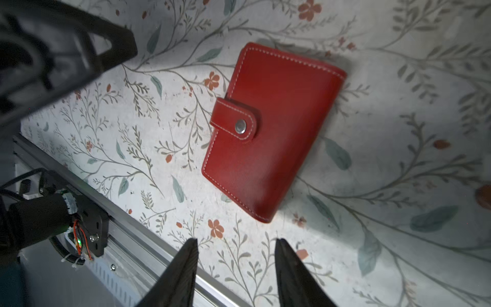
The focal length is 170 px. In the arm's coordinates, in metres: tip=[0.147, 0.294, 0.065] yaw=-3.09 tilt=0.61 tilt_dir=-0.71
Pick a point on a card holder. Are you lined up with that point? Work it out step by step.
Card holder: at (273, 127)
Going straight down, the gripper lands at: (258, 225)
Gap right in the image: about 0.010 m
Gap up in the image: about 0.064 m
Image right, in the arm's axes = (cos(yaw), sin(yaw)) = (cos(-3.09), sin(-3.09)) = (-0.999, -0.052)
Image up, in the arm's axes = (-sin(yaw), cos(yaw)) = (0.052, -0.999)
Move = gap right * image right + gap up * image up = 0.010 * (-0.999, -0.052) + 0.064 * (0.052, -0.999) = (-0.007, -0.064) m
Target = tip + move = (0.147, 0.294) + (-0.007, -0.064) = (0.140, 0.230) m
Distance to move = sqrt((-0.007)^2 + (-0.064)^2) = 0.064 m
Lined up (within 0.02 m)? 0.064 >= 0.02, so no
